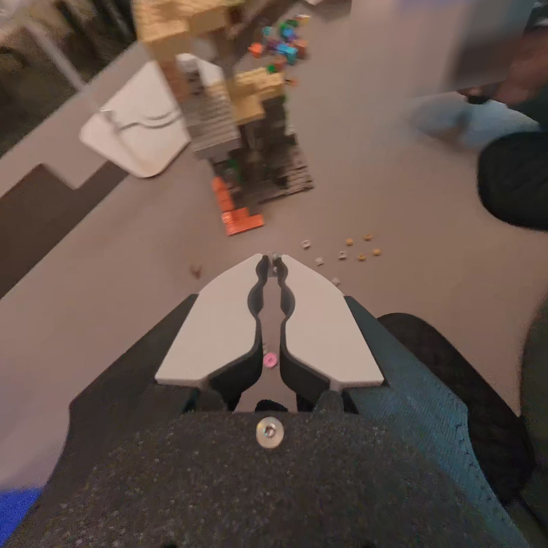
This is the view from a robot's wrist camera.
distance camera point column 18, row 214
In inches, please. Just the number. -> 13.3
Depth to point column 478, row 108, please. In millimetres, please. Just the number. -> 325
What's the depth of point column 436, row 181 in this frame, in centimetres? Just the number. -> 30.2
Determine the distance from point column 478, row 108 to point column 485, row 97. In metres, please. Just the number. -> 0.048
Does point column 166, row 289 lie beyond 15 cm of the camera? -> yes
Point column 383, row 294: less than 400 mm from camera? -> yes
